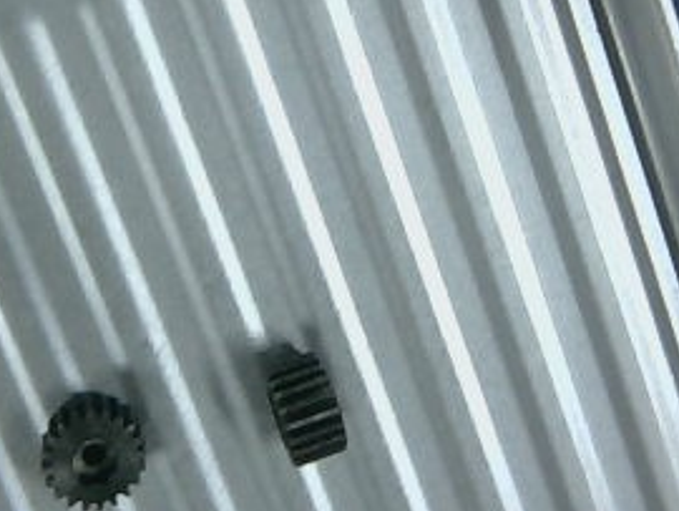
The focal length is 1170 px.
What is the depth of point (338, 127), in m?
0.252
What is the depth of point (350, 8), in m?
0.249
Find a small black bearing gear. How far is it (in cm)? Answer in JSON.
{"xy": [305, 406], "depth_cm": 23.8}
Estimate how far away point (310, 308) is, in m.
0.256
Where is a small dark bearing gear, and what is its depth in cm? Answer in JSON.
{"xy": [94, 444], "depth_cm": 24.4}
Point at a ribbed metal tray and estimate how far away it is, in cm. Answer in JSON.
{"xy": [300, 54], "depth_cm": 24.9}
